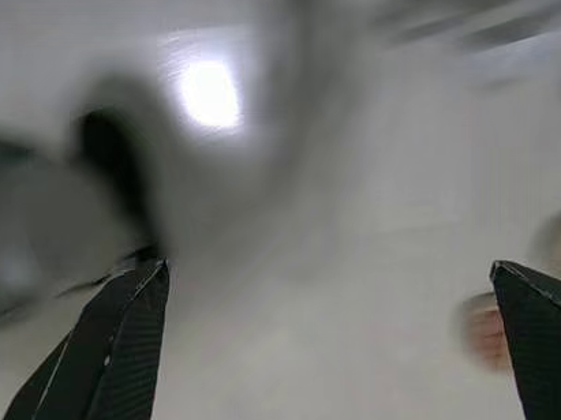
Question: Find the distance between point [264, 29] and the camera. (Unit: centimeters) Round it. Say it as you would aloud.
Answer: Fifty-eight centimetres.

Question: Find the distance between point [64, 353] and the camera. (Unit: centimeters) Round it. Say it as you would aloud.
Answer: Eight centimetres.

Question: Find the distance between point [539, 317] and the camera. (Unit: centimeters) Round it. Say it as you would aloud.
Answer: Nine centimetres.

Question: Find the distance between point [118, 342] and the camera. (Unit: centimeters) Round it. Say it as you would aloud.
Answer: Eight centimetres.

